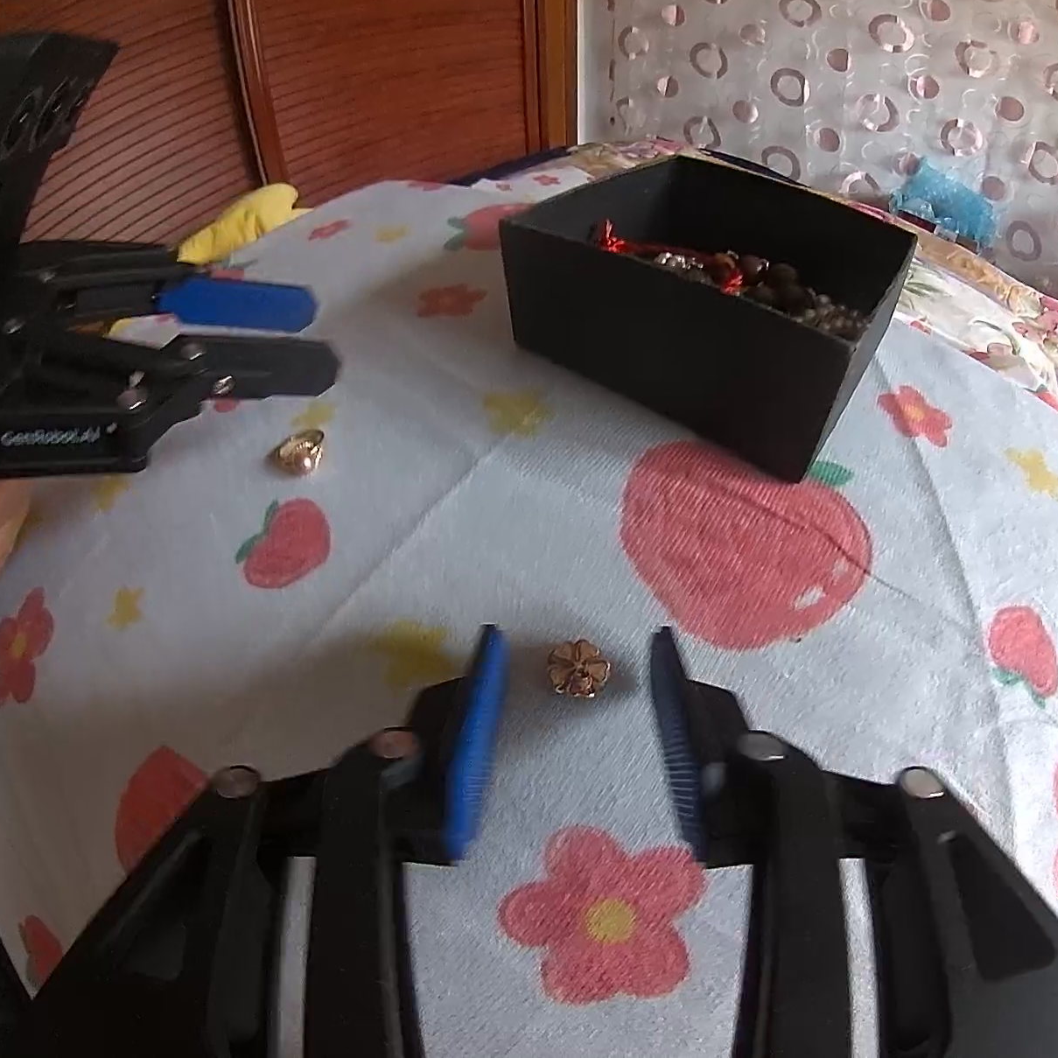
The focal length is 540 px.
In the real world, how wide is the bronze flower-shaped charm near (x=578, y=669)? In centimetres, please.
1.5 cm.
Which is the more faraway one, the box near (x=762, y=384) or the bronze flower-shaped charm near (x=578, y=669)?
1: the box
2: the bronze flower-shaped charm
1
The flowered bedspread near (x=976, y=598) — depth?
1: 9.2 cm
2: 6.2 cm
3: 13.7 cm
3
